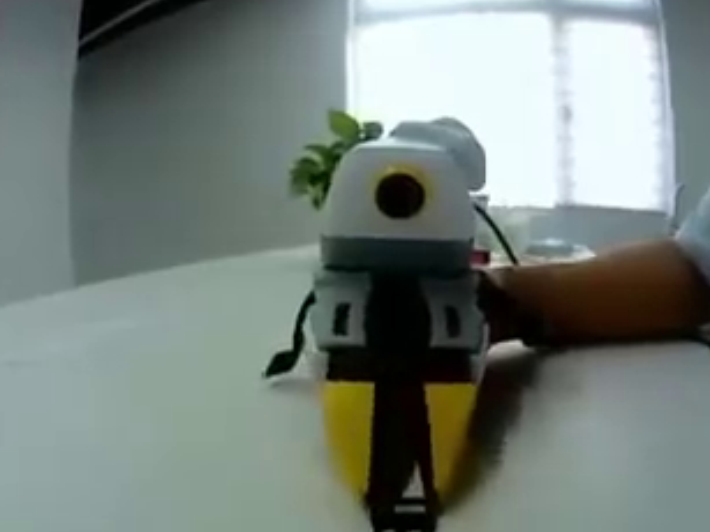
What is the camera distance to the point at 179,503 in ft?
0.54

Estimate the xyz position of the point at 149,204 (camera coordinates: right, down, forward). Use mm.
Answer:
(-1372, -448, 3073)

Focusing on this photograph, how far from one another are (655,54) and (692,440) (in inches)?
97.89

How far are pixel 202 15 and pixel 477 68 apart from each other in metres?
1.85

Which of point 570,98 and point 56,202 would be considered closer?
point 570,98

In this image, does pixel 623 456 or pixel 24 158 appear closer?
pixel 623 456

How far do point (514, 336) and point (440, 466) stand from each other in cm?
18.7

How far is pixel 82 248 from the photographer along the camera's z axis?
11.002ft

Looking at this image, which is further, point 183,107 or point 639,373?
point 183,107

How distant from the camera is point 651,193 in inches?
79.91

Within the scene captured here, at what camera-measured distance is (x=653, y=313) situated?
13.18 inches

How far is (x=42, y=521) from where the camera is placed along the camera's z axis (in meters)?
0.14

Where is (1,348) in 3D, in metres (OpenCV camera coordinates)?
(-0.404, 0.071, 0.445)

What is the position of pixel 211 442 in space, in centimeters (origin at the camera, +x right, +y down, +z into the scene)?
(-7.0, 8.2, 21.6)

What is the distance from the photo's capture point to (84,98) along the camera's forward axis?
3.28m

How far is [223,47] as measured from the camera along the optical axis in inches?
111.08

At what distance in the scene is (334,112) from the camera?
1169mm

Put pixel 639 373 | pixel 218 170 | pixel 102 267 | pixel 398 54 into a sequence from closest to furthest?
pixel 639 373 < pixel 398 54 < pixel 218 170 < pixel 102 267

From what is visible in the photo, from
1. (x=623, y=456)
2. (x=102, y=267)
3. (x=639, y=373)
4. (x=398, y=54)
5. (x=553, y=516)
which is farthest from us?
(x=102, y=267)

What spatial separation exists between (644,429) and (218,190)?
9.508 ft

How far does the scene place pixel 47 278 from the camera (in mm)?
2475

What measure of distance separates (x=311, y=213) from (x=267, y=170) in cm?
38.2

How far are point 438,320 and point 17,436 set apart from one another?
0.801ft
